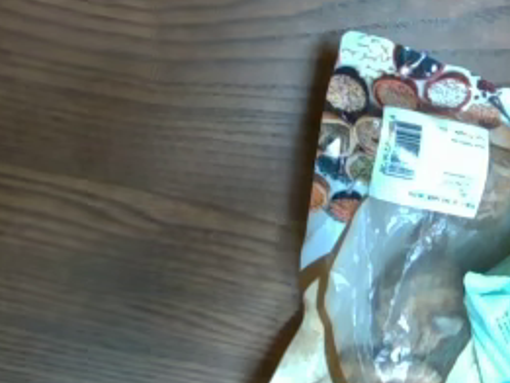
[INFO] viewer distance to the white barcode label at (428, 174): 27.5 cm
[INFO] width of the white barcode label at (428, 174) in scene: 4.9 cm
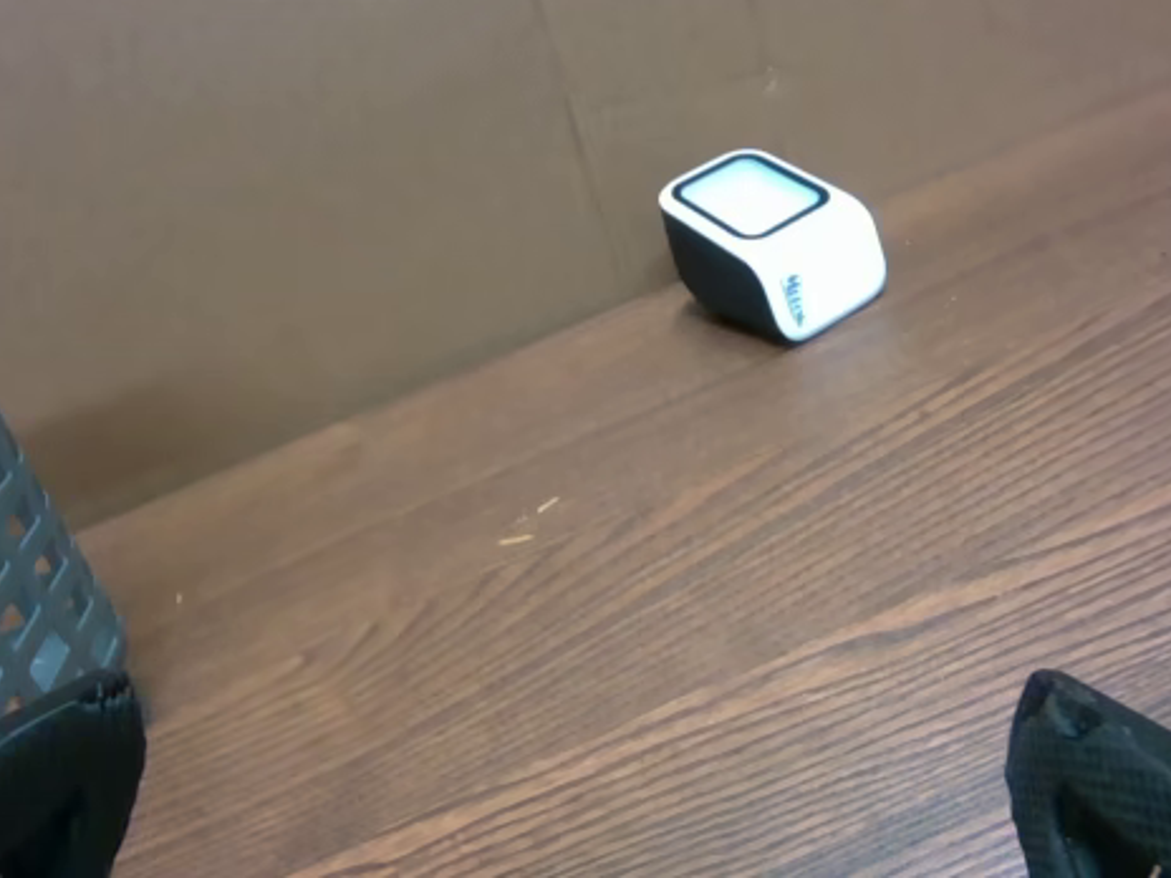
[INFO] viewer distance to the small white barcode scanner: 48.5 cm
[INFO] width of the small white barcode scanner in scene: 11.6 cm
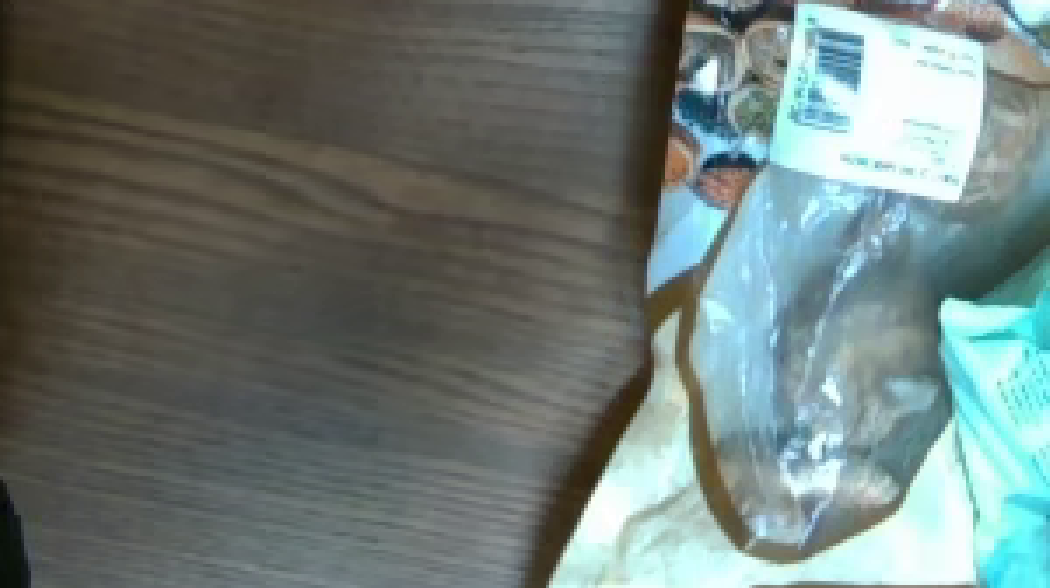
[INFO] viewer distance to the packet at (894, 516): 29.3 cm
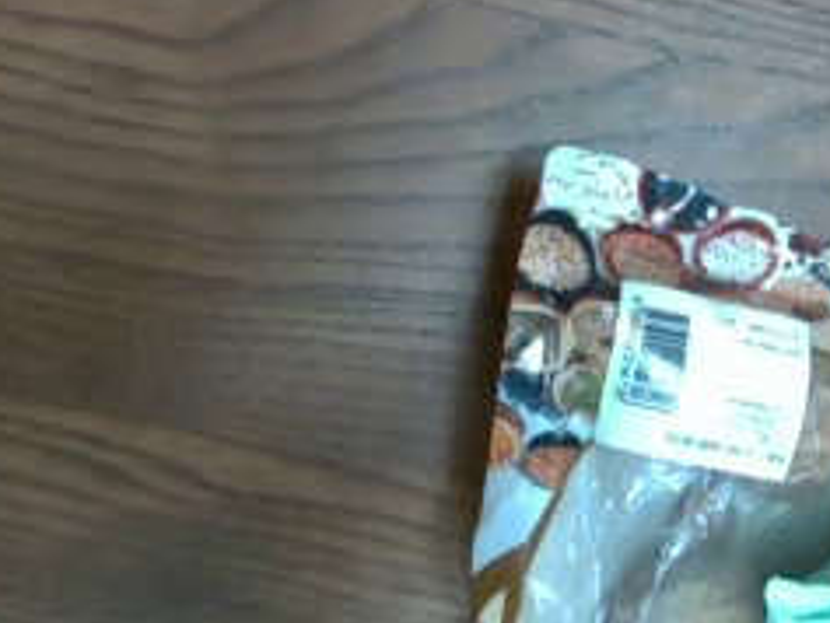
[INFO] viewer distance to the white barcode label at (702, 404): 27.5 cm
